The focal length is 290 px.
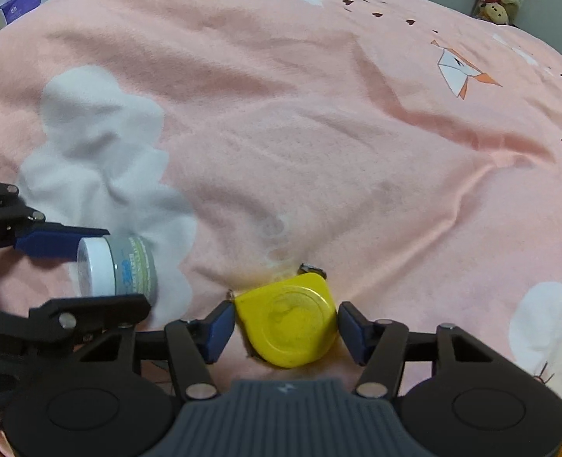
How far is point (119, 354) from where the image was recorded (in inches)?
2.63

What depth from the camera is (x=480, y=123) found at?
20.3cm

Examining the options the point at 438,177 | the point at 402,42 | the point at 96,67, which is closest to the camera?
the point at 96,67

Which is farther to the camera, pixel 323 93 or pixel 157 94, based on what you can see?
pixel 323 93

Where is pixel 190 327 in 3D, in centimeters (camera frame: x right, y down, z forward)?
(-3.3, 3.5, 9.8)

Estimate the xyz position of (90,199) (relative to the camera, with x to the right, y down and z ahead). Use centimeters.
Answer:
(-11.0, -1.8, 14.2)

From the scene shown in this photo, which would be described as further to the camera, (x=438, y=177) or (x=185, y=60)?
(x=438, y=177)

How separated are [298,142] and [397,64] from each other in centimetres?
13.2

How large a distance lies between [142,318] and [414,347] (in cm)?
11.3

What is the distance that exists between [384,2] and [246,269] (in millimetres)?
462

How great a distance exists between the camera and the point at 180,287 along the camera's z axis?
0.149m

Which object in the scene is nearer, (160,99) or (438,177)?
(160,99)

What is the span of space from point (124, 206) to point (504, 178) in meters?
0.265

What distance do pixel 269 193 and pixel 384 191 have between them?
6.9 centimetres

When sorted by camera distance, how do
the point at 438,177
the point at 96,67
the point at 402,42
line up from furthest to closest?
the point at 402,42, the point at 438,177, the point at 96,67

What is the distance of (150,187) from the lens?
0.480 feet

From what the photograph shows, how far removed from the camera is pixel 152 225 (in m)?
0.148

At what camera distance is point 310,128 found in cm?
16.2

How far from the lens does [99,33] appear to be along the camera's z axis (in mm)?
122

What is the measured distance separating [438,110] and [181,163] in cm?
19.7

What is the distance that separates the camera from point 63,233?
0.382 ft

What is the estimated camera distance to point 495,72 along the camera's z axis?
292 mm

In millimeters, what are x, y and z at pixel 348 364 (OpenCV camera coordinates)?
(35, 71, 139)
